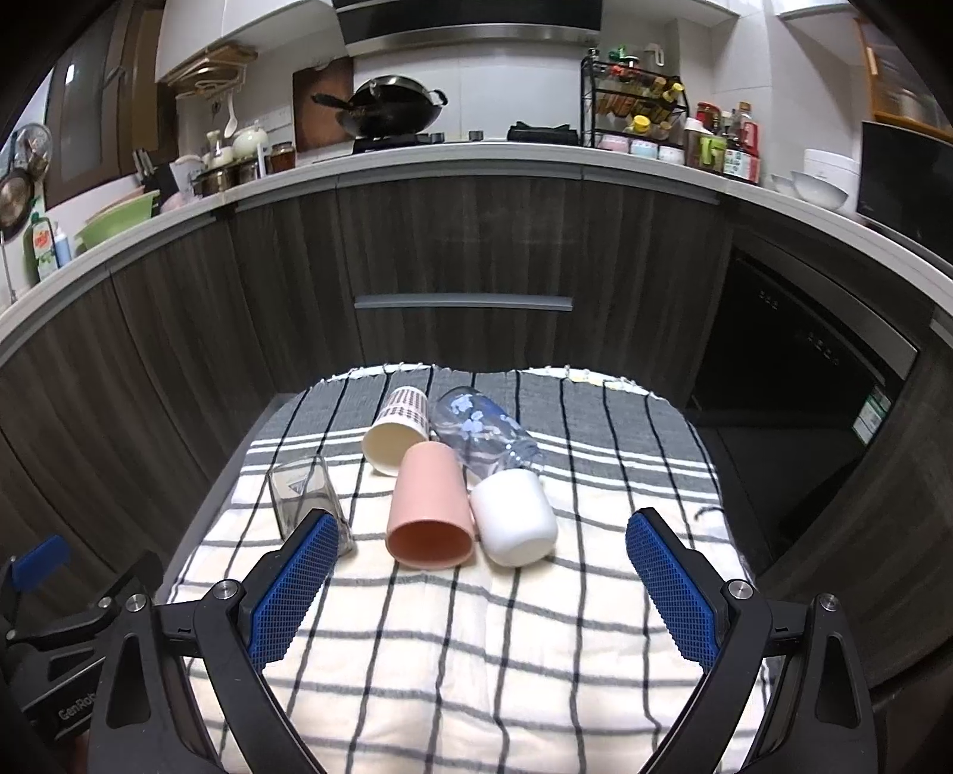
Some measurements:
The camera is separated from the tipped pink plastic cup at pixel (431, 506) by 10.9 in.
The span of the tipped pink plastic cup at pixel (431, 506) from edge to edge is 2.6 in.
